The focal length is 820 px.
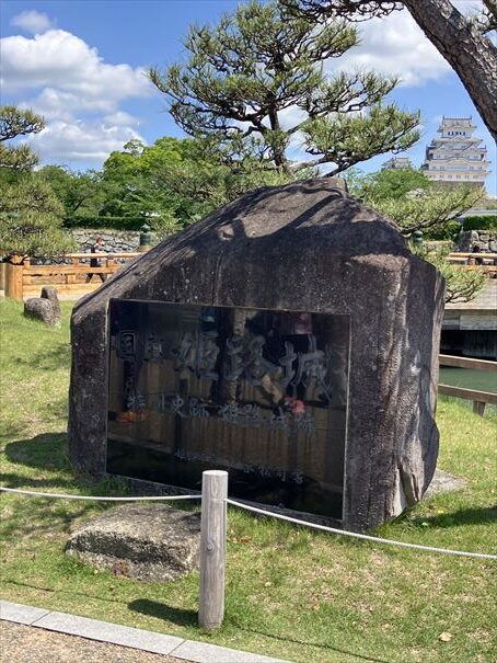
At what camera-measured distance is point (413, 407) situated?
21.8 feet

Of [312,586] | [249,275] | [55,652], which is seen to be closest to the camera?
[55,652]

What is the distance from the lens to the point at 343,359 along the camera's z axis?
658 cm

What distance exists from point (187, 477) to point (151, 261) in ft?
6.84

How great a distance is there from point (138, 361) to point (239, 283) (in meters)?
1.35

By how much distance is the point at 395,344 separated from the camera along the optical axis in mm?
6473

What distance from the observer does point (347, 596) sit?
5668 millimetres

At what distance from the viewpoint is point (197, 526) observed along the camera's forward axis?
246 inches

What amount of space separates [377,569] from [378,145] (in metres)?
7.16

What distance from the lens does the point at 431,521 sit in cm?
695

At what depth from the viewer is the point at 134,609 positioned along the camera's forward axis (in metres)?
5.45

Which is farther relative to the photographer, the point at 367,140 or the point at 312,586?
the point at 367,140

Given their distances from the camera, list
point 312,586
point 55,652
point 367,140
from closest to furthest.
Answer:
point 55,652
point 312,586
point 367,140

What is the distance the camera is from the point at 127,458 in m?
7.83

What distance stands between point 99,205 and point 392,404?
4260 centimetres

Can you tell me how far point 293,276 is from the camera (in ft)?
22.4

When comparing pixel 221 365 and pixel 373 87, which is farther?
pixel 373 87

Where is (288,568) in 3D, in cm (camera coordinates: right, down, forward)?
(30, 177, 610)

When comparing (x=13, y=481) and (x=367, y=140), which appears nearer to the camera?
(x=13, y=481)

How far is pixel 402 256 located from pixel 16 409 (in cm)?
613

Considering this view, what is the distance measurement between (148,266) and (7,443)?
303 cm

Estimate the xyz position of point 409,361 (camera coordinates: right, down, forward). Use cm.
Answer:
(131, 24, 661)

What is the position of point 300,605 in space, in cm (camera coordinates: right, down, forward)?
(36, 187, 557)
